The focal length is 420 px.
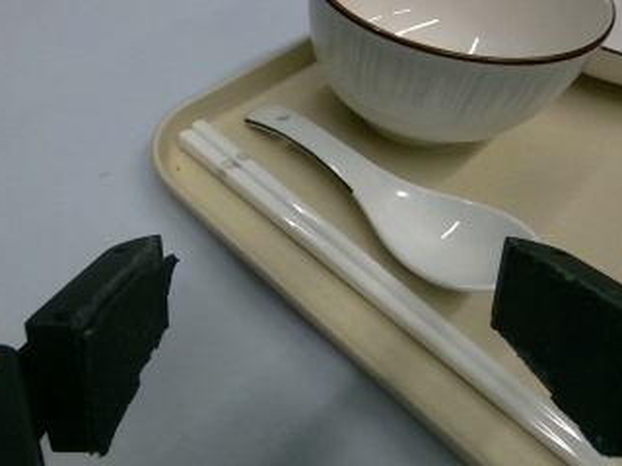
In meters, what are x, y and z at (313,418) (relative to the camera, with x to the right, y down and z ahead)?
(0.001, 0.059, 0.133)

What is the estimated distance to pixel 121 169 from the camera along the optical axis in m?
0.18

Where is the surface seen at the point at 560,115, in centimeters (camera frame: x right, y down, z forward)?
(13.2, -6.2, 22.7)

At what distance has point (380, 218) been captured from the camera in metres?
0.17

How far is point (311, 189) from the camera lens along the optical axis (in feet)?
0.60

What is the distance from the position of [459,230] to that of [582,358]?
104 millimetres

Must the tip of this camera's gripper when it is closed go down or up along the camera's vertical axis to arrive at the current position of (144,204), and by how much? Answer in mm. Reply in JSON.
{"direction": "up", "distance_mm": 19}

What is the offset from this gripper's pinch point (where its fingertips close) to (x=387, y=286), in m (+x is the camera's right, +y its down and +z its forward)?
(0.024, 0.012, 0.045)

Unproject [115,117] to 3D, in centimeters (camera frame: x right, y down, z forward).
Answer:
(-9.7, -5.7, 20.4)

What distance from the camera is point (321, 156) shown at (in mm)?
184

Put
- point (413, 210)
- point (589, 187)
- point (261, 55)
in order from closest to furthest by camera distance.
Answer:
point (413, 210) → point (589, 187) → point (261, 55)

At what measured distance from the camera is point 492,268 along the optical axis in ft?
0.54

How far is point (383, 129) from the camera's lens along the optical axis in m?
0.19

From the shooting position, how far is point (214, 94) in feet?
0.65

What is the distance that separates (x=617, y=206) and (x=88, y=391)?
0.713 ft

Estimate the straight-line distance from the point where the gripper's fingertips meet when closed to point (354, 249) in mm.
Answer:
53

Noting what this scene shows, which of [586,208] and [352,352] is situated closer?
[352,352]

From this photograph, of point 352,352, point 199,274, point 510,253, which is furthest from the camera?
point 199,274

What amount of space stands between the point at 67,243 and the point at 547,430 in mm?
180

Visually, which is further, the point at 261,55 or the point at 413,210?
the point at 261,55

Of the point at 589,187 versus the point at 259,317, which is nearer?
the point at 259,317

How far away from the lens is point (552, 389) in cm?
8.0

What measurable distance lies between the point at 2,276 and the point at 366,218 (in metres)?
0.14

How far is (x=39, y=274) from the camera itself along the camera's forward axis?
0.15 m

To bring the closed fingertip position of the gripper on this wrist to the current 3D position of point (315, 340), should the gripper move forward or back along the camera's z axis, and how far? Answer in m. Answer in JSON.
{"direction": "forward", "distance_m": 0.032}

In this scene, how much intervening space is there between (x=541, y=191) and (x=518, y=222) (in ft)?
0.12
